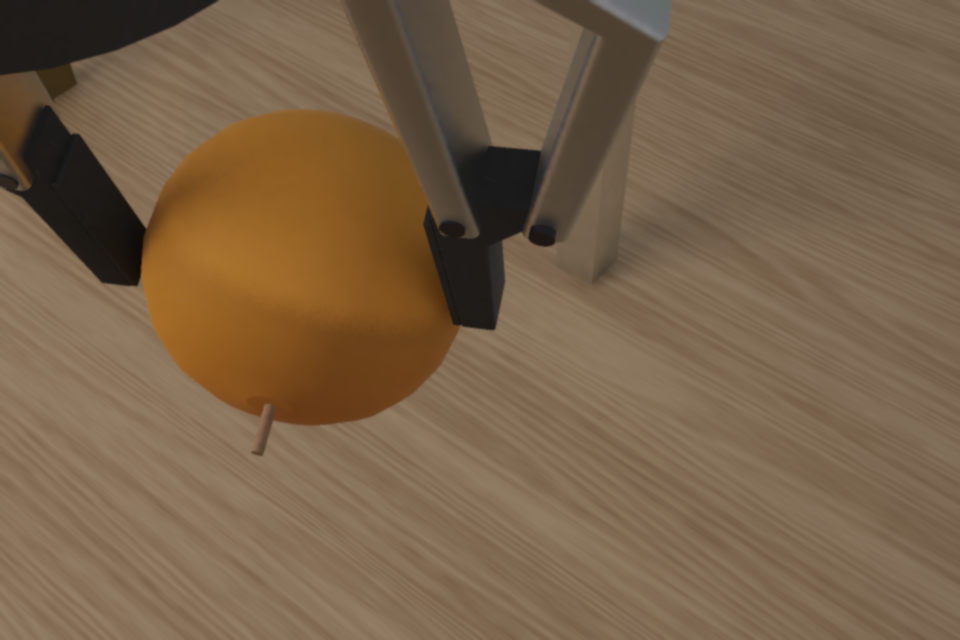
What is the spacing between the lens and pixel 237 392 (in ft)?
0.764

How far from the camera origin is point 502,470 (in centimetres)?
138.5

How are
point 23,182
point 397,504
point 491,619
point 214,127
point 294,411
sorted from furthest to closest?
1. point 214,127
2. point 397,504
3. point 491,619
4. point 294,411
5. point 23,182

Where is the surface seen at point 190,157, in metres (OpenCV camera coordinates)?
(-0.058, -0.033, 0.235)

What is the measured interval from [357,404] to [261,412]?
0.84 inches

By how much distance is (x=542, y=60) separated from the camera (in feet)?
6.200

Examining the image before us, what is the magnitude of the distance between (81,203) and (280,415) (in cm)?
5.7

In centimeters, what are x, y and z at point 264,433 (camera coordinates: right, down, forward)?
(-4.3, 2.3, 23.1)

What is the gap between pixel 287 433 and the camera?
4.664 feet

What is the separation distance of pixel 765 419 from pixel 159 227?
1.277 meters

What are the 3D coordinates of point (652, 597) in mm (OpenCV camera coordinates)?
(189, 304, 1277)

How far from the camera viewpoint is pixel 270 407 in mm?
234

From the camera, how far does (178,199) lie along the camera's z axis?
0.740 feet

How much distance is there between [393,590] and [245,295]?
1113 mm

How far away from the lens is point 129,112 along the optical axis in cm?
181.4

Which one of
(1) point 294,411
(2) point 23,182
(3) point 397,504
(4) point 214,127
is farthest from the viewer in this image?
(4) point 214,127

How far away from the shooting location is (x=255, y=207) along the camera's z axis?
0.216 m

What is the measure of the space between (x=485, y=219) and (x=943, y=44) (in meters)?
1.924

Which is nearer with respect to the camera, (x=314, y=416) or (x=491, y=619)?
(x=314, y=416)

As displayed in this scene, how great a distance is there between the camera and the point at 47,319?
60.73 inches

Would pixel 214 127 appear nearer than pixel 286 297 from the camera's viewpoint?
No

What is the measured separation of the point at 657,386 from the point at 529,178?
129.4 centimetres

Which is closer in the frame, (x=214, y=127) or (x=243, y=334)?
(x=243, y=334)
